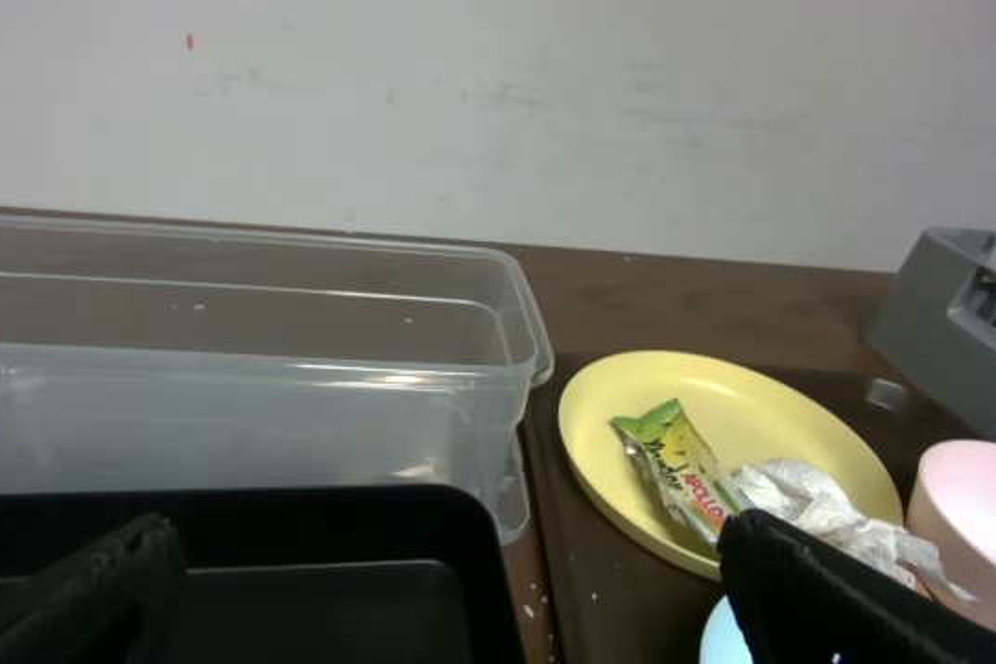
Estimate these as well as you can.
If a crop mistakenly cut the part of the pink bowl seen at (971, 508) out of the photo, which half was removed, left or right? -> right
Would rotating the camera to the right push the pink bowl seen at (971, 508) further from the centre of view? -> no
